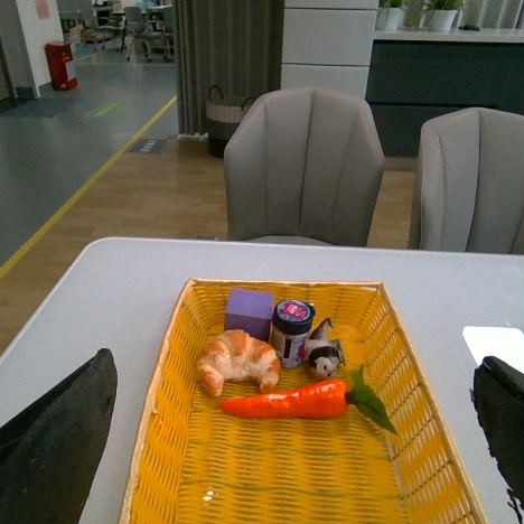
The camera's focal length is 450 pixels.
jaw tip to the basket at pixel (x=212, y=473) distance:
38.5 cm.
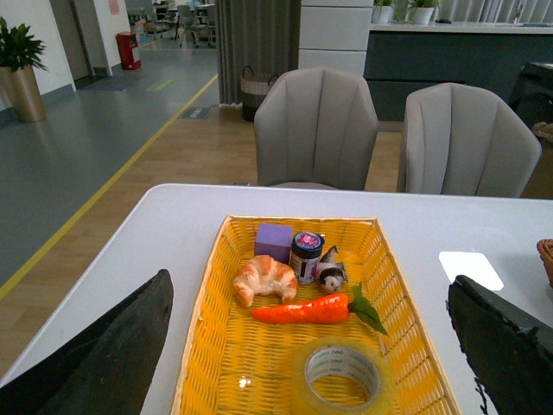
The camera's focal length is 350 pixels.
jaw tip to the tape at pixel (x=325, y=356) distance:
35.5 cm.
